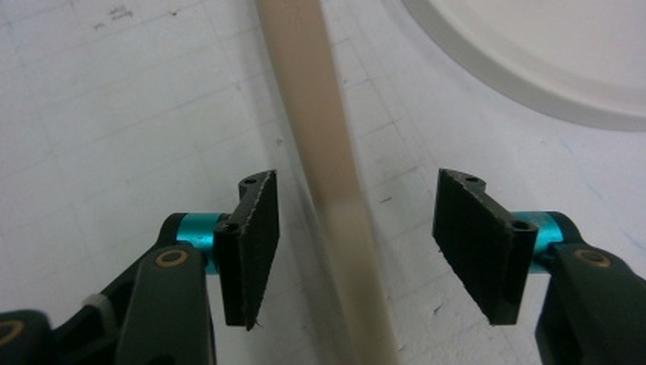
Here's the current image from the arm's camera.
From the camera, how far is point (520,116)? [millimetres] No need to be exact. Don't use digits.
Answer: One hundred twenty-eight millimetres.
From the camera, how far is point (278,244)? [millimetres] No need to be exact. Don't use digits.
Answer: One hundred twelve millimetres.
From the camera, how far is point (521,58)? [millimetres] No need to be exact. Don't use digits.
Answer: One hundred eighteen millimetres.
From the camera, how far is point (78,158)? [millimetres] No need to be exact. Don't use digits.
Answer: One hundred sixteen millimetres.
